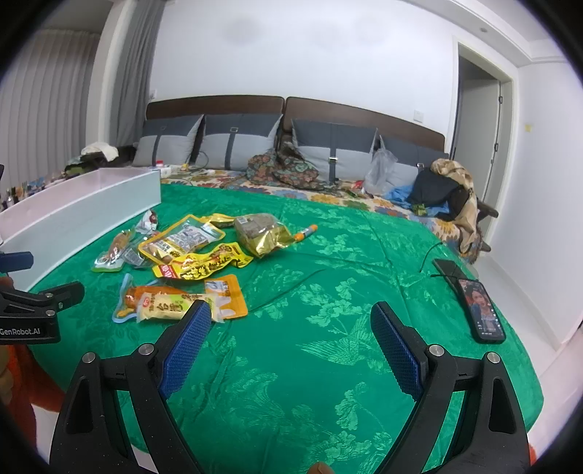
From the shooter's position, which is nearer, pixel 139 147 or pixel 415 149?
pixel 415 149

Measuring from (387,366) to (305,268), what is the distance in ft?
0.693

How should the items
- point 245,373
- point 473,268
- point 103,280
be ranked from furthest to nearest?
point 473,268 > point 103,280 > point 245,373

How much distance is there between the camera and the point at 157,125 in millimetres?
1440

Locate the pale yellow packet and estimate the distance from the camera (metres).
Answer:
[171,308], 0.221 metres

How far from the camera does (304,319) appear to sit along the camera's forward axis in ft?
0.901

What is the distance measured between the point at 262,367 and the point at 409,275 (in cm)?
33.1

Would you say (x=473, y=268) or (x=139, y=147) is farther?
(x=139, y=147)

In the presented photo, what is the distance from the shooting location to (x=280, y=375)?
198 mm

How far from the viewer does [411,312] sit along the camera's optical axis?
0.972 ft

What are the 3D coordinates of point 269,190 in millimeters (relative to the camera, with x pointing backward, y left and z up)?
(-1071, 90, 246)

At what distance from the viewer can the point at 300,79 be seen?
138.5 centimetres

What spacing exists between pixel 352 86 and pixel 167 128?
146.4 centimetres

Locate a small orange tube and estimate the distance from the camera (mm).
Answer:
[306,231], 483 mm

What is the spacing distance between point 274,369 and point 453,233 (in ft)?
3.964

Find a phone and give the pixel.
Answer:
(481, 310)

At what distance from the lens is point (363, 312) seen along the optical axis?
0.961 feet

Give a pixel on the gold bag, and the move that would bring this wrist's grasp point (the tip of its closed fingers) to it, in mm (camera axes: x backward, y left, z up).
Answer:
(262, 233), offset (-241, 43, 49)

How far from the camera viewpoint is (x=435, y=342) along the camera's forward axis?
0.787ft

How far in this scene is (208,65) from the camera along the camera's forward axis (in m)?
1.382

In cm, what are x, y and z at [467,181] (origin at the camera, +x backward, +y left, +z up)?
(-108.3, -116.8, 38.7)
